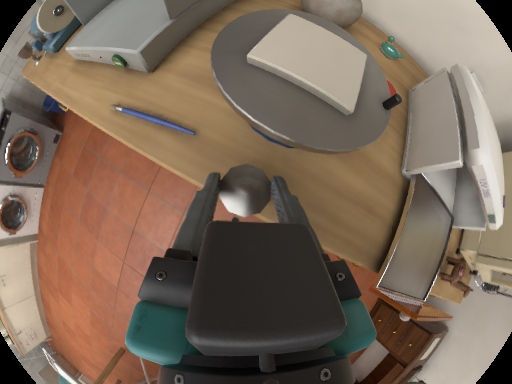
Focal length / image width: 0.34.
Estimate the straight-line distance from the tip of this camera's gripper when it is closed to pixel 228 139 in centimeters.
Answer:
8.1

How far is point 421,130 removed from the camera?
0.205m

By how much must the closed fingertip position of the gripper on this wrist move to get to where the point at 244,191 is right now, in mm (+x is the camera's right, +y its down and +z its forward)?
(-1, 9, -8)

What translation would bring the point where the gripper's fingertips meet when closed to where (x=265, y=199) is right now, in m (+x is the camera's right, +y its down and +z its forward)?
(0.019, 0.017, 0.000)

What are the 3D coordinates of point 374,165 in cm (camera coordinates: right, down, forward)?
(19.2, -4.3, 23.8)

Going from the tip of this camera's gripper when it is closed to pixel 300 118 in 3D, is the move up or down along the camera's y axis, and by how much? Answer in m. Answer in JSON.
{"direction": "up", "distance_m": 0.053}

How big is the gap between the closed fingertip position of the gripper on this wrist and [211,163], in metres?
0.071

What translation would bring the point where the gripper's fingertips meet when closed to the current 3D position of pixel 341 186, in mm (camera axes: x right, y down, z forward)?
(131, 2, 62)

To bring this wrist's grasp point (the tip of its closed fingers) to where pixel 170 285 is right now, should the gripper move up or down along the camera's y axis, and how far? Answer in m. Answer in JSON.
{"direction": "down", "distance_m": 0.041}

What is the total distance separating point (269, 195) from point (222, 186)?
1.81 inches

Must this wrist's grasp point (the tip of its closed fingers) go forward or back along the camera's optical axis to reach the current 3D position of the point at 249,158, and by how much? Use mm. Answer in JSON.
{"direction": "forward", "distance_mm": 51}

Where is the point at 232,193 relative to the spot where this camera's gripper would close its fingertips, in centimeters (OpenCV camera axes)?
(-1.2, 1.1, -0.6)

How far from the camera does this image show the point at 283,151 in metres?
0.224

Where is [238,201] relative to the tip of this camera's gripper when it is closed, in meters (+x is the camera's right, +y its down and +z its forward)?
(-0.007, 0.018, -0.006)

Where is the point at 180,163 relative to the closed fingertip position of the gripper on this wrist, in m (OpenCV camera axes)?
(-0.088, -0.027, 0.043)

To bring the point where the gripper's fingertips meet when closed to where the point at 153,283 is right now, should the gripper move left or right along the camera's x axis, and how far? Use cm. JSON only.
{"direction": "left", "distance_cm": 2.6}

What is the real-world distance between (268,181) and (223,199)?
1.84 inches

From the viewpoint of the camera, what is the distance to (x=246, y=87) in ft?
0.440

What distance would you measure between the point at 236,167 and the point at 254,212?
1.83 inches

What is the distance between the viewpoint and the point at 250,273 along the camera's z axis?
0.035 metres
